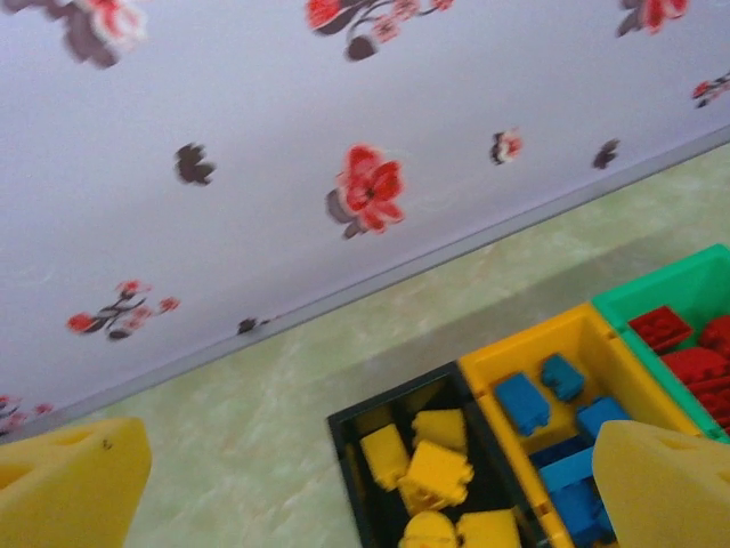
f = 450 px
**Give me the side offset to the blue brick at (520, 399), measured from the fingertips. Tell me briefly.**
My estimate is 12.8 centimetres right.

**tcp to the blue brick at (520, 399) along the approach axis, how far
Tell me briefly.**
21.6 centimetres from the fingertips.

